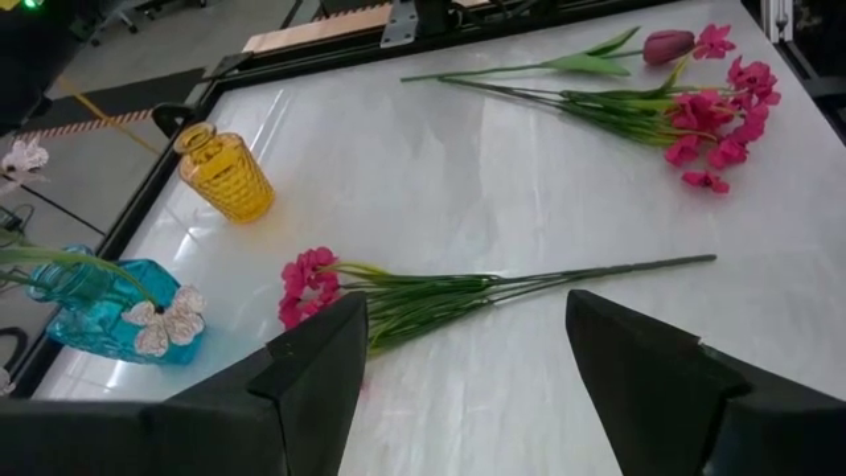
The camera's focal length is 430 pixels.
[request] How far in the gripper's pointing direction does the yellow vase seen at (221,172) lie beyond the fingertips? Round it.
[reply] 13in
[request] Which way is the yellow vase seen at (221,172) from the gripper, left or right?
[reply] Left
